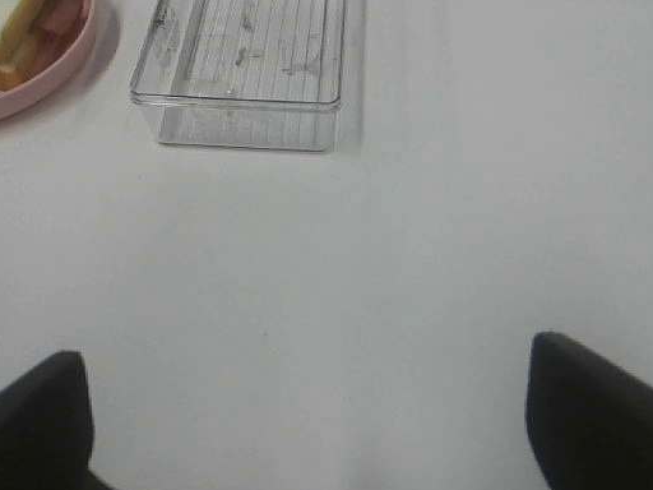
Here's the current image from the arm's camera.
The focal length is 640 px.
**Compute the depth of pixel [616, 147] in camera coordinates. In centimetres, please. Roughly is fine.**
43 cm

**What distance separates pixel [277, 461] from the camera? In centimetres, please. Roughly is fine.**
31 cm

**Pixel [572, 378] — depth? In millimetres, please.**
106 mm

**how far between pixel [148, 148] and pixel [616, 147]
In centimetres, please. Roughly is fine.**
31 cm

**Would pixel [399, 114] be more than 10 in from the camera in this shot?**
yes

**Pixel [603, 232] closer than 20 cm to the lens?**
no

